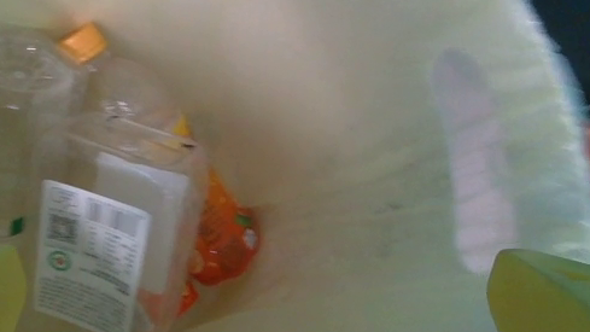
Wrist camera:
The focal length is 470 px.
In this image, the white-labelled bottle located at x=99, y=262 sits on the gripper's left.
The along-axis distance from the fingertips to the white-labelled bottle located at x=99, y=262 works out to 10.3 centimeters.
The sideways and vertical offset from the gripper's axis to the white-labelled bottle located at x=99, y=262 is 7.8 centimeters left and 10.8 centimeters down.
